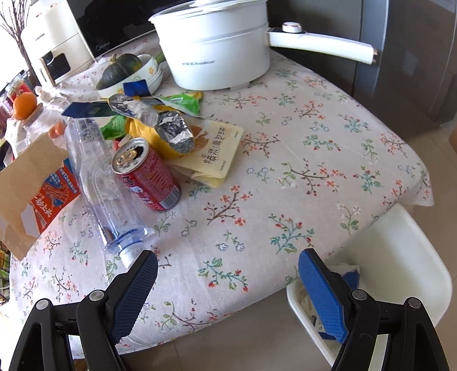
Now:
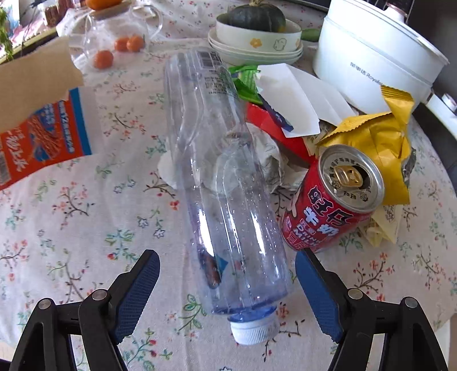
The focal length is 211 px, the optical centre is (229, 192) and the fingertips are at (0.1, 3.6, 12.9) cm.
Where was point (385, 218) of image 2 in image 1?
[203, 162]
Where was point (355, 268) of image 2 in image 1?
[206, 207]
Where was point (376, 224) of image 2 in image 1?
[194, 170]
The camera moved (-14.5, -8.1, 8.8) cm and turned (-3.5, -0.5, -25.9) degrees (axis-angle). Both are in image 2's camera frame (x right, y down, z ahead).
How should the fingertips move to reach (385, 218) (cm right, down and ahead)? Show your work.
Same point in image 1: (203, 162)
Lens distortion: too large to triangulate
Estimated depth ≈ 15.6 cm
Right of the camera ≈ 14.6 cm
Down from the camera ≈ 2.5 cm
From the fingertips = (right, down, depth) - fingertips = (14.6, 2.5, 15.6) - (0.1, 3.6, 12.9) = (14.5, -1.1, 2.7) cm
Is that point where the fingertips would close? no
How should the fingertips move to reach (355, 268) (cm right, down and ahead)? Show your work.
Same point in image 1: (206, 207)
Lens distortion: too large to triangulate
Estimated depth ≈ 16.1 cm
Right of the camera ≈ 11.8 cm
Down from the camera ≈ 7.2 cm
From the fingertips = (right, down, depth) - fingertips = (11.8, 7.2, 16.1) - (0.1, 3.6, 12.9) = (11.7, 3.6, 3.2) cm
Is that point where the fingertips would close? no
